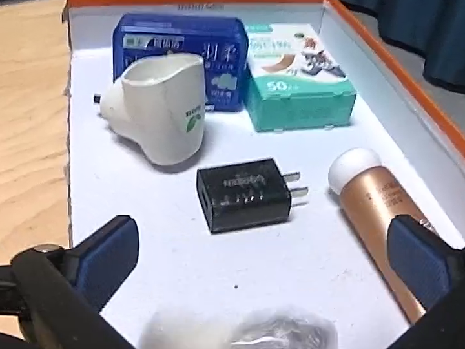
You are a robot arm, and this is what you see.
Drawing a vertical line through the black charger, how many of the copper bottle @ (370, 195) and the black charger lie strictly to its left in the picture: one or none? None
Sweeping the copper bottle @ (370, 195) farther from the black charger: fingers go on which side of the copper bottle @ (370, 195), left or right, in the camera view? Left
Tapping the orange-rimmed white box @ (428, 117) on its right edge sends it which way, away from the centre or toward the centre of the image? Toward the centre
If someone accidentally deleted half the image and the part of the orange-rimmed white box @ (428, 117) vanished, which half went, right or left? Right
